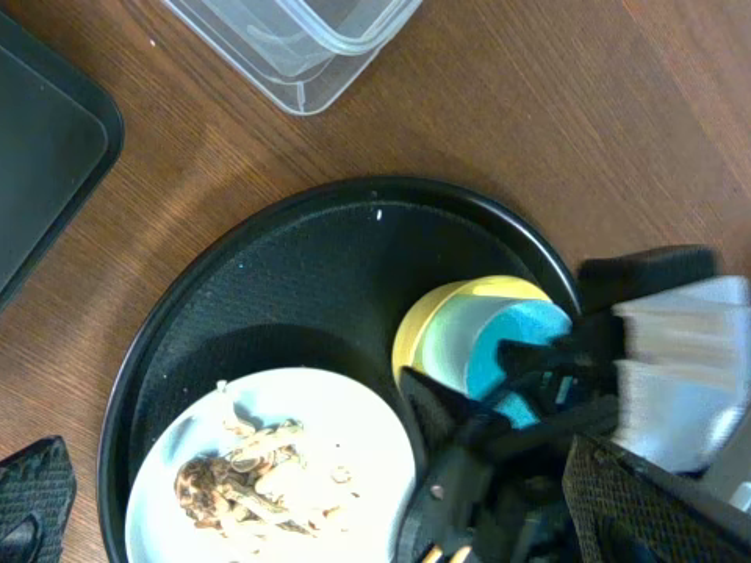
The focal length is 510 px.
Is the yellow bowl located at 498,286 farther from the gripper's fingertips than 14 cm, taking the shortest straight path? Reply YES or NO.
YES
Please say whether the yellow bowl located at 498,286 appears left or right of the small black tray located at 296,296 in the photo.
right
